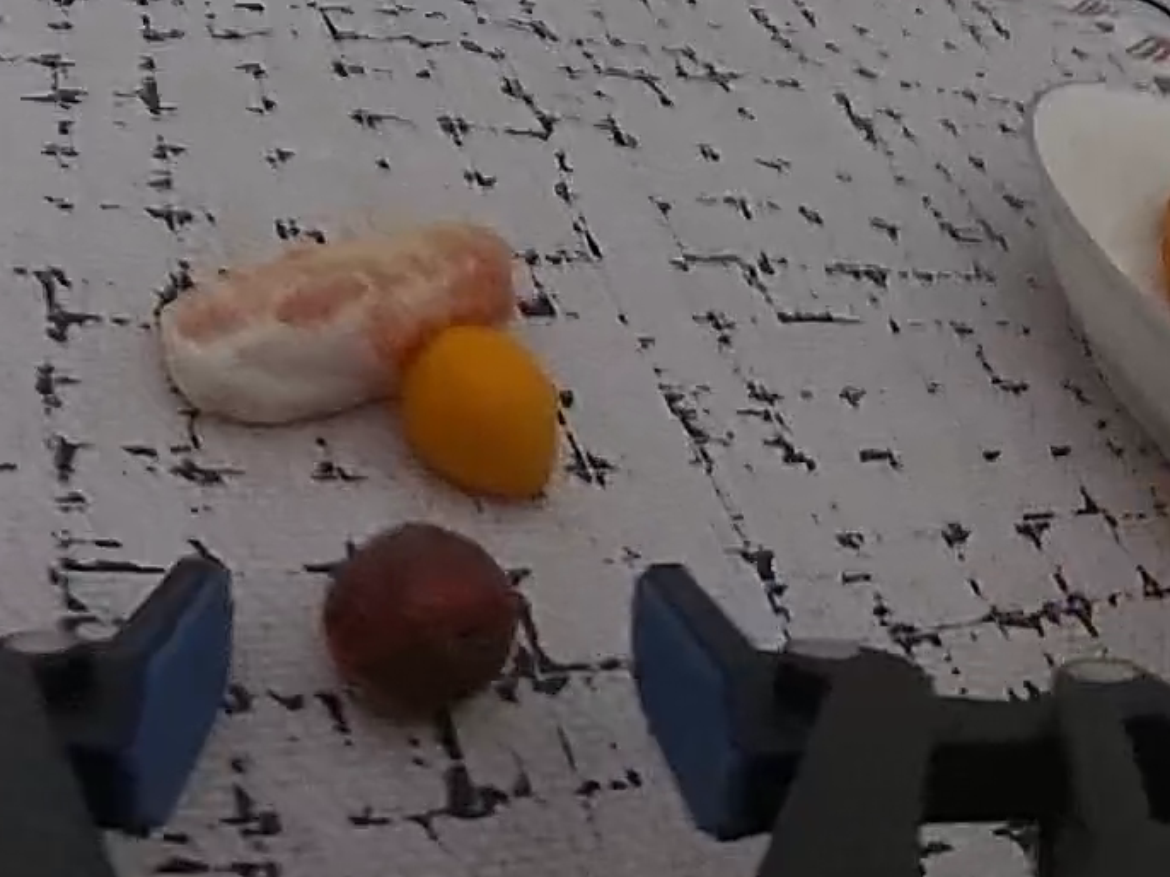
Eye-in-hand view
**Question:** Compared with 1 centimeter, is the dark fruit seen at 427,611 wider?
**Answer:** yes

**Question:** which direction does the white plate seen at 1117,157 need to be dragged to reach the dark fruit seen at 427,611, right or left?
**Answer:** left

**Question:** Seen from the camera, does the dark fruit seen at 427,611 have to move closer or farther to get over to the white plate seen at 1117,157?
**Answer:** farther

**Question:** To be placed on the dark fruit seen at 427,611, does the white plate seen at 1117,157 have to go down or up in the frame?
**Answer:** down

